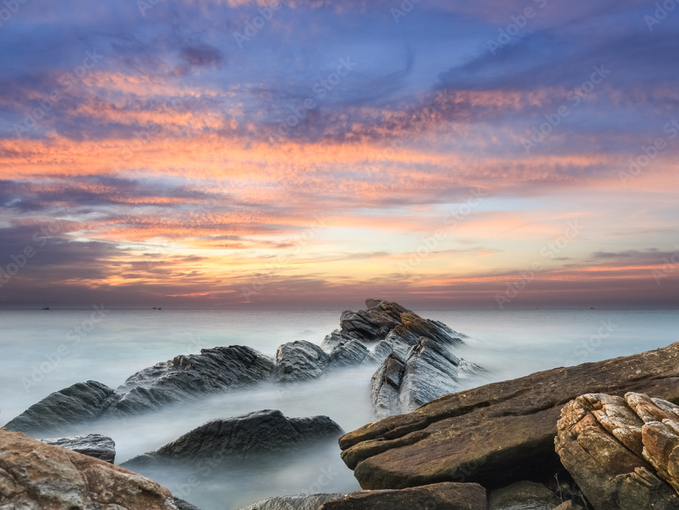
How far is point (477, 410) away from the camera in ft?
33.3

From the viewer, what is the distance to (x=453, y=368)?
2367cm

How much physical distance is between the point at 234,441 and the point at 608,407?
933 centimetres

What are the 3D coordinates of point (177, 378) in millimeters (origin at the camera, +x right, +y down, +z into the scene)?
(-6970, 5352, 19731)

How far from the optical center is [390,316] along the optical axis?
43.5 m

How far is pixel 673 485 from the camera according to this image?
19.8 ft

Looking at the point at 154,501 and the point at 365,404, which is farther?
the point at 365,404

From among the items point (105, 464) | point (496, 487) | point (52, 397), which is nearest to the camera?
point (105, 464)

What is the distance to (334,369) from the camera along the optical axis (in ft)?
84.6

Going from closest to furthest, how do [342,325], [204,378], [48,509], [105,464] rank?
1. [48,509]
2. [105,464]
3. [204,378]
4. [342,325]

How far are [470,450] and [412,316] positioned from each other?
1194 inches

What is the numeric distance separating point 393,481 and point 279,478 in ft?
13.5

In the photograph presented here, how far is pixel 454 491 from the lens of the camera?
7.24 m

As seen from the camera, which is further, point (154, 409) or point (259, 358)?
point (259, 358)

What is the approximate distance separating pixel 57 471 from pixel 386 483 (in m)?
5.93

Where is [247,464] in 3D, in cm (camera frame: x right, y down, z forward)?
(-243, 561, 1212)

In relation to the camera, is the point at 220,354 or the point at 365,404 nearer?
the point at 365,404

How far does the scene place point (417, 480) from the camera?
8481 millimetres

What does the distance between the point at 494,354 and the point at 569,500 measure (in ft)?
103

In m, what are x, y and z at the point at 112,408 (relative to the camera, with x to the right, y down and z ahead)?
(-8.23, 5.62, 16.70)

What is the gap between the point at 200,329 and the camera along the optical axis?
7051 centimetres

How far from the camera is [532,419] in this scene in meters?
9.29

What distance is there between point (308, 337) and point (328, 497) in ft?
154
